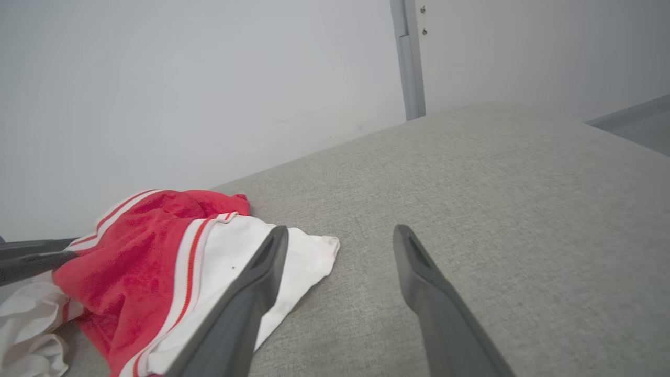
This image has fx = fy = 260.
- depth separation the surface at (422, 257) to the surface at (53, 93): 309mm.
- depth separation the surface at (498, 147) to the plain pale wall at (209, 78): 179mm.
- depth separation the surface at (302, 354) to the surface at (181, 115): 303mm.
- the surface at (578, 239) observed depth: 153mm.
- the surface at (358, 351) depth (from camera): 139mm.
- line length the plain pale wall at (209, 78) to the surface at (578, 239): 504mm.
